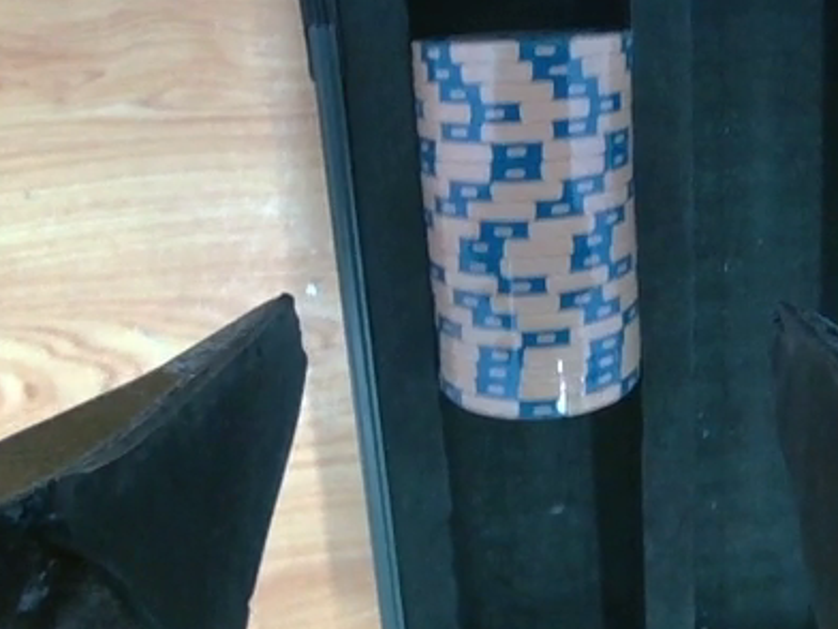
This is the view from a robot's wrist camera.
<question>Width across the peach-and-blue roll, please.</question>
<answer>About 3.7 centimeters across.</answer>
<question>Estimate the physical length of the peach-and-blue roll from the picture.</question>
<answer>It's 6.9 centimeters long.</answer>
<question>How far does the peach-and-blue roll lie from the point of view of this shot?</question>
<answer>About 15.8 centimeters.</answer>
